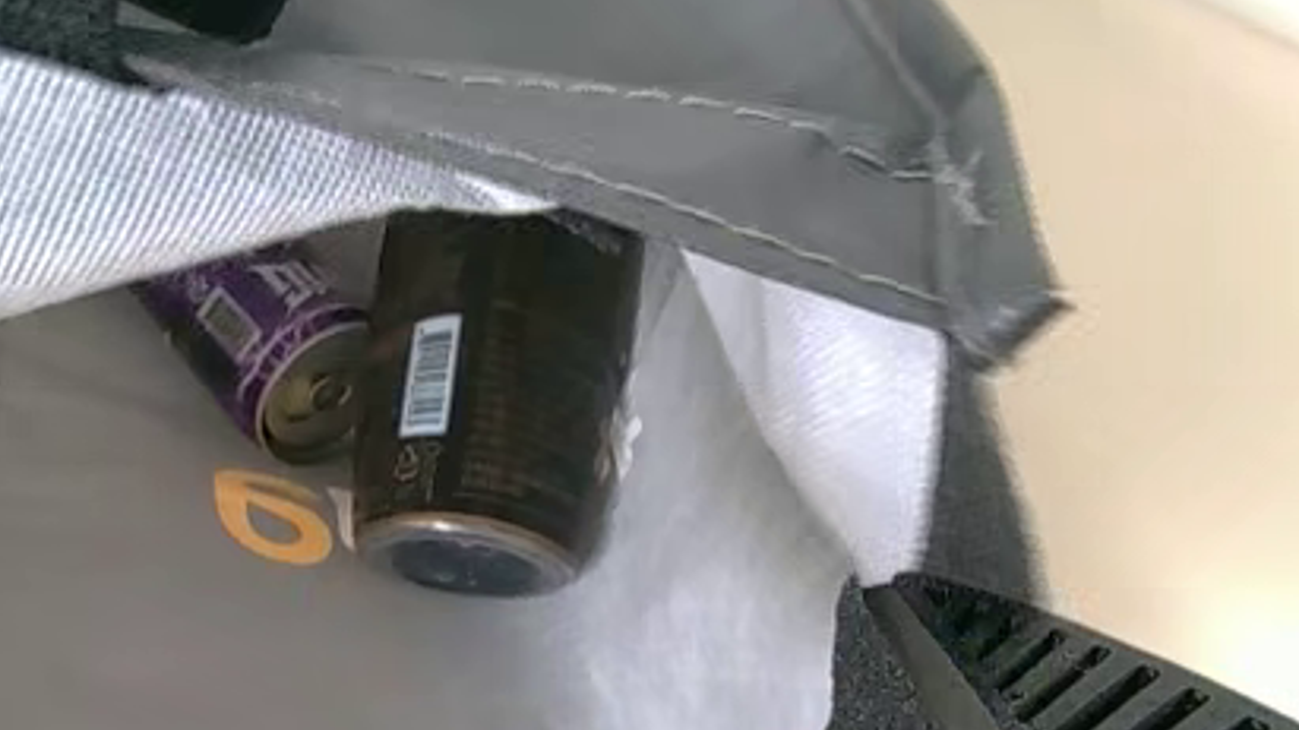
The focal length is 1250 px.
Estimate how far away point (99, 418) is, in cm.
35.2
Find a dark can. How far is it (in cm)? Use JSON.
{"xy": [504, 317], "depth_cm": 32.7}
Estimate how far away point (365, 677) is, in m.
0.325
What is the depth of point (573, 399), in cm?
32.8
